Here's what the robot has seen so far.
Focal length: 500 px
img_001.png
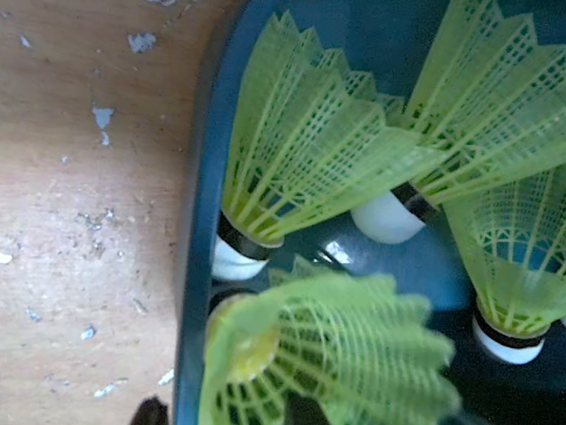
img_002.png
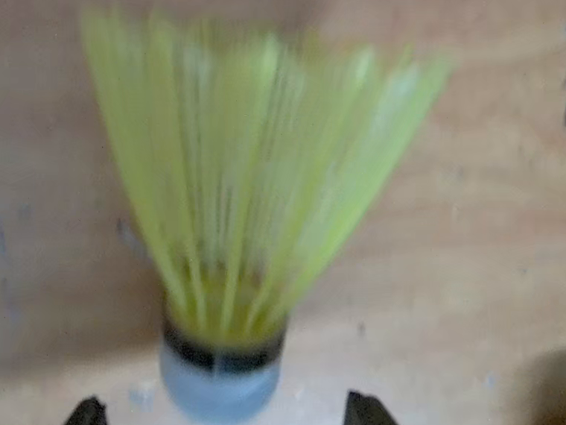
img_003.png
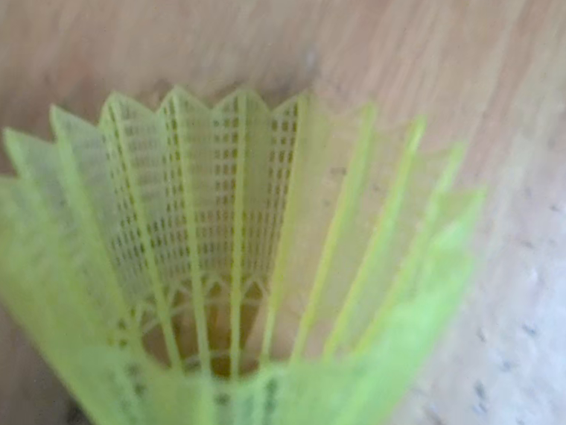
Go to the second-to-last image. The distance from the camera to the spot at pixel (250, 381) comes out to 10.5 centimetres.
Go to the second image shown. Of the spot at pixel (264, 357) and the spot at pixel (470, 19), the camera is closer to the spot at pixel (264, 357).
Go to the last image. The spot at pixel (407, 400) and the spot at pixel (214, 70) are 6.9 centimetres apart.
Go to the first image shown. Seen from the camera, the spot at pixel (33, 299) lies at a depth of 16.8 centimetres.
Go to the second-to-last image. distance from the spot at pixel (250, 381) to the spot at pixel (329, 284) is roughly 3.5 centimetres
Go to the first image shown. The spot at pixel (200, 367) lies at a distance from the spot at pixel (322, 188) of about 5.8 centimetres.
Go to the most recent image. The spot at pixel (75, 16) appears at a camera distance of 8.9 centimetres.
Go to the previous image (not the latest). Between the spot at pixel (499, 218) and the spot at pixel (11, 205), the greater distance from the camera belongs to the spot at pixel (499, 218).
